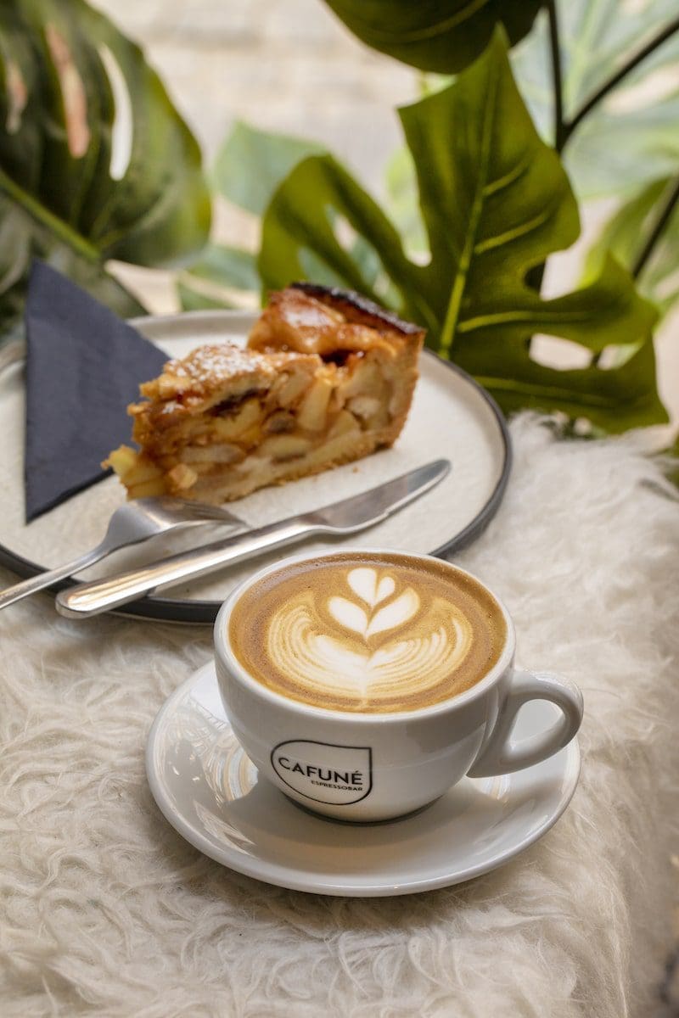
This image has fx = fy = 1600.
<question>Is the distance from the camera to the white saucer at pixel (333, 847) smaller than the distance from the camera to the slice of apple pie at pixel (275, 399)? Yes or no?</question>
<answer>Yes.</answer>
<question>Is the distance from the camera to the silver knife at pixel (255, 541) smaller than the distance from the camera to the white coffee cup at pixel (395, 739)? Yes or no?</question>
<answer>No.</answer>
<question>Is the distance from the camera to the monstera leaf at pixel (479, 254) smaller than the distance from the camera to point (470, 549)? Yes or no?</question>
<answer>No.</answer>
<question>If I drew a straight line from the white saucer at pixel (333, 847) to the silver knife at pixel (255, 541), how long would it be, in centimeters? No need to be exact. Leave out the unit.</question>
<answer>18</answer>
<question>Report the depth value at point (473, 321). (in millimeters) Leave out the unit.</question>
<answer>863</answer>
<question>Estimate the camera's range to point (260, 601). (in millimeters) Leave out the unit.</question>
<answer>546</answer>
